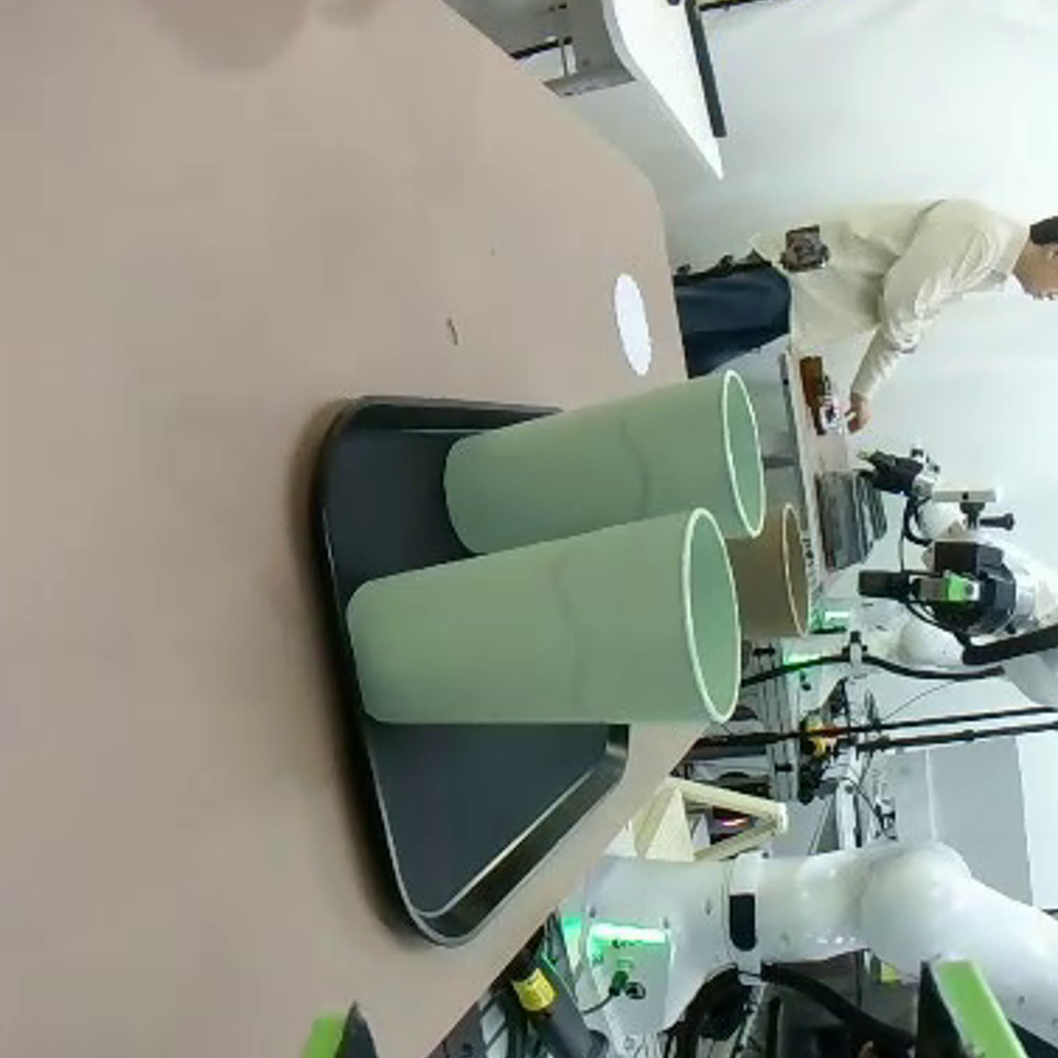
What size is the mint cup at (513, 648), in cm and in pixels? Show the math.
Physical span ≈ 16.3 cm
Edges: (358, 674), (737, 611)
Span in the image = √((737 − 358)² + (674 − 611)²) = 384 px
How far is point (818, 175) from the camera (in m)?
3.479
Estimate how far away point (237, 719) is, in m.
0.348
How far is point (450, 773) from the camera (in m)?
0.509
